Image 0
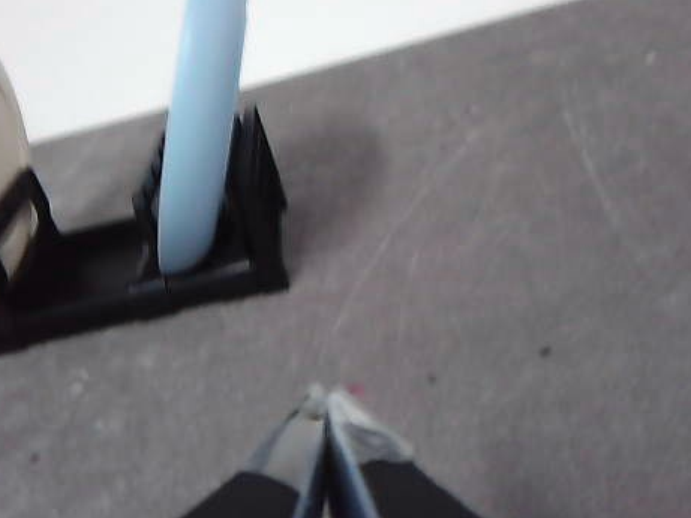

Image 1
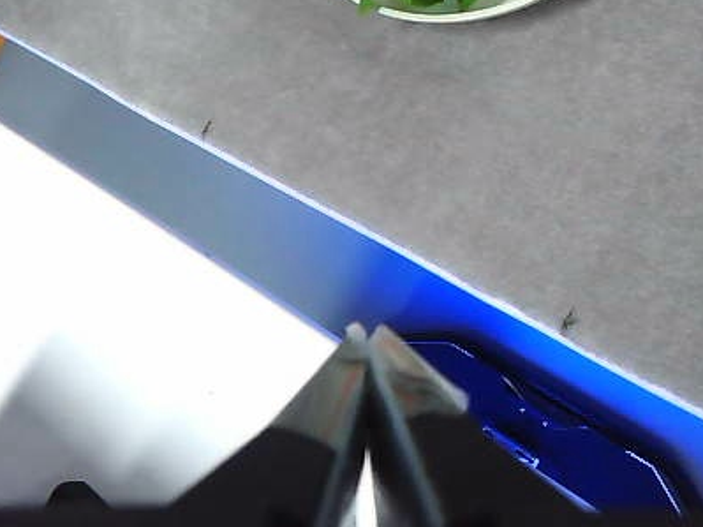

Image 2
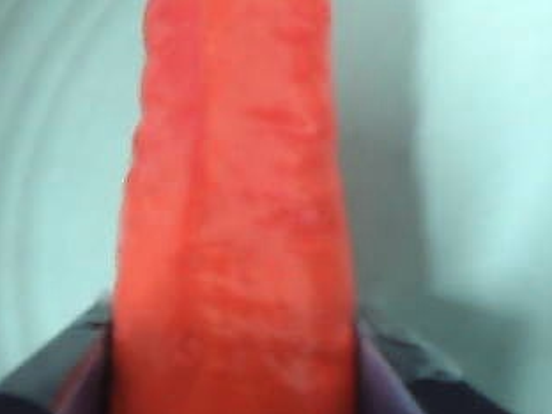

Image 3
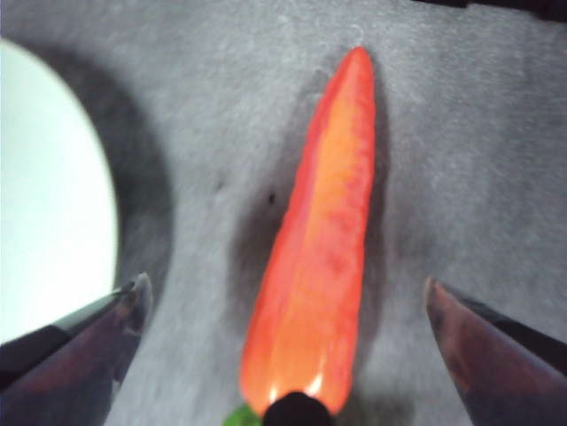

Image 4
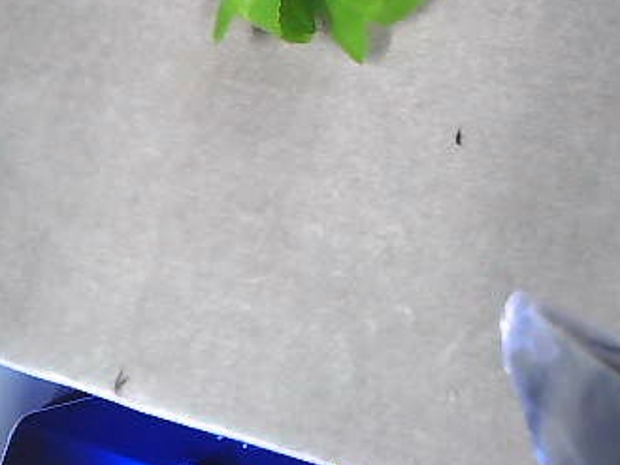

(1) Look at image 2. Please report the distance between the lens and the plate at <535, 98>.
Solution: It's about 14.4 centimeters away.
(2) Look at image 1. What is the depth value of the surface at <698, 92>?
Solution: I'd say 32.3 centimeters.
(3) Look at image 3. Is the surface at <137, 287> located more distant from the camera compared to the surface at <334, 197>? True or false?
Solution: False.
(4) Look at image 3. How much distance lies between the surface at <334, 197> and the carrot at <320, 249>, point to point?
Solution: 2.0 centimeters
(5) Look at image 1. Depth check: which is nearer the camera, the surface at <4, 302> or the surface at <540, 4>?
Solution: The surface at <540, 4>, it seems.
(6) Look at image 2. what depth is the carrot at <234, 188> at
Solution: The depth is 11.2 centimeters.
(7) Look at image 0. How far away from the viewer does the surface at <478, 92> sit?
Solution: The depth is 58.7 centimeters.
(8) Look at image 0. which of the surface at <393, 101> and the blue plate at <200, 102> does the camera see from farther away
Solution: the surface at <393, 101>
